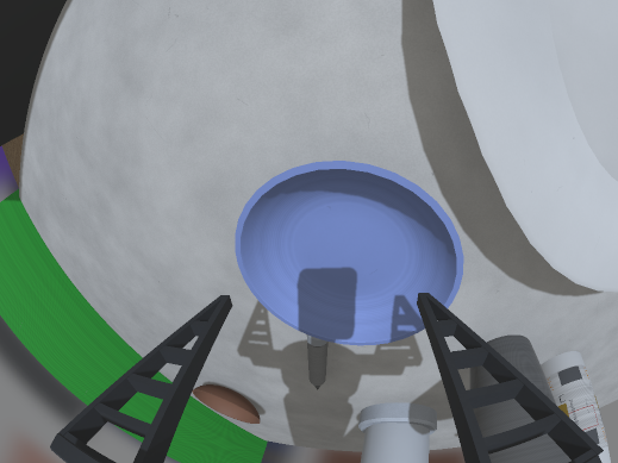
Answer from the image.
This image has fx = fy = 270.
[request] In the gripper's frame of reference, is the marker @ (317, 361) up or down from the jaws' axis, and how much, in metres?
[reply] down by 0.087
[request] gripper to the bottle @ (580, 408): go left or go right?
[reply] right
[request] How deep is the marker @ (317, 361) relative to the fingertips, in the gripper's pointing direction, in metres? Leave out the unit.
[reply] 0.043
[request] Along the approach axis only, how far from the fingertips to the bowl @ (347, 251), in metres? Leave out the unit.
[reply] 0.033
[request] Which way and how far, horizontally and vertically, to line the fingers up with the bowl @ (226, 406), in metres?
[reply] left by 0.167; down by 0.300
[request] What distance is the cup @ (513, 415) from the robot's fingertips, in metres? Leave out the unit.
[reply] 0.126
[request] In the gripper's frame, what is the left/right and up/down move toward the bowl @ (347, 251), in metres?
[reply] right by 0.010; up by 0.005
